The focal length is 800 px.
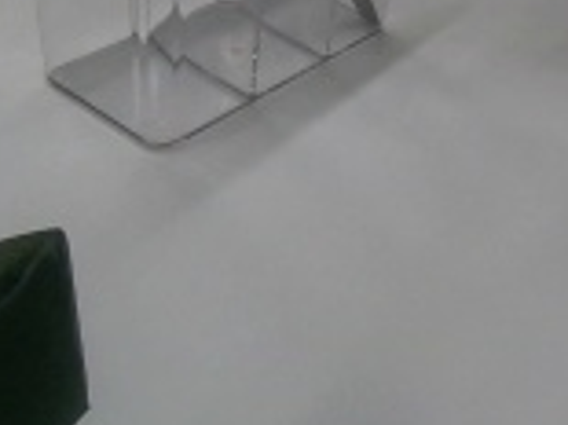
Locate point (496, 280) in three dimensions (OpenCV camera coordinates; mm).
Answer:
(63, 20, 229)

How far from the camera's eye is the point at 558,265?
0.236 metres

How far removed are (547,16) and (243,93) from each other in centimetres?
16.7

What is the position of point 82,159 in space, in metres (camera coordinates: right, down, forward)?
(-0.060, -0.016, 0.252)

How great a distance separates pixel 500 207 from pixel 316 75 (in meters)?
0.090

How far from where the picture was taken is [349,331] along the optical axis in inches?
8.29

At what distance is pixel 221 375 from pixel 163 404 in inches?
0.61

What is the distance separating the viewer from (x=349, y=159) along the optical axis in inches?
10.43

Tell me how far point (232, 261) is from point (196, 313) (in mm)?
21

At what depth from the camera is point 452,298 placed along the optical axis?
0.729ft

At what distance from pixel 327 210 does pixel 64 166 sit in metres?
0.080

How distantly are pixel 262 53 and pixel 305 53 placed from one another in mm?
27

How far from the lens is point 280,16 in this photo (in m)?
0.267

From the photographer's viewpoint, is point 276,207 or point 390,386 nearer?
point 390,386

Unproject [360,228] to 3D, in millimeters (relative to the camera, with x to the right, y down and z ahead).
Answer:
(24, 5, 240)

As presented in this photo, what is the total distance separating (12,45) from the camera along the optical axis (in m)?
0.294

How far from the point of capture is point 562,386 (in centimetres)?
20.2

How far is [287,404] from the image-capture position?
19.3 cm

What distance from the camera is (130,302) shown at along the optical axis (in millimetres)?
213
